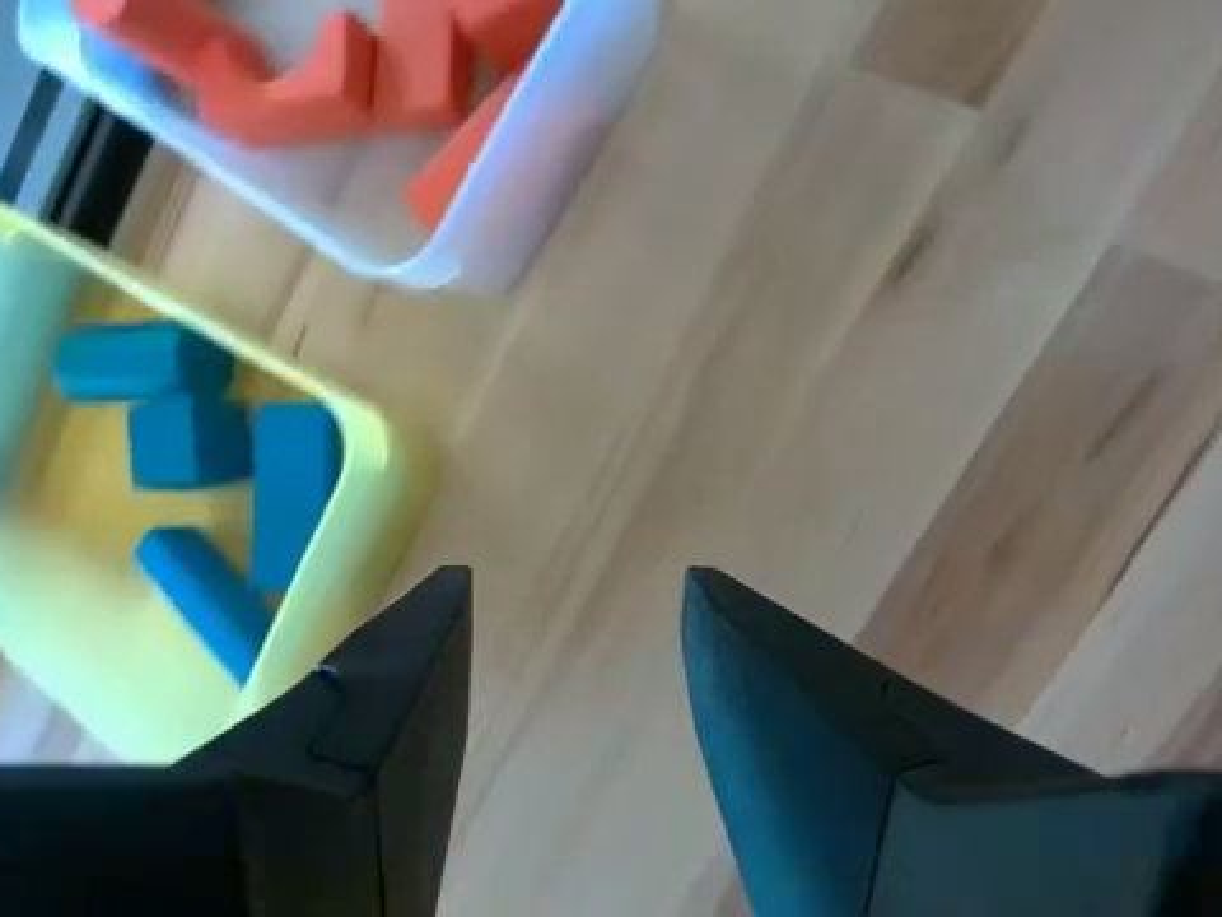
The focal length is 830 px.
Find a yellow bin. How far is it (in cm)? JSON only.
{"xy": [3, 508], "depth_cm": 33.8}
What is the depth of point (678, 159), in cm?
24.8
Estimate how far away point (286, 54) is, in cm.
30.3
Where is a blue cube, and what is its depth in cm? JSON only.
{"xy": [189, 429], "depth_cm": 28.2}
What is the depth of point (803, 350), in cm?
23.1
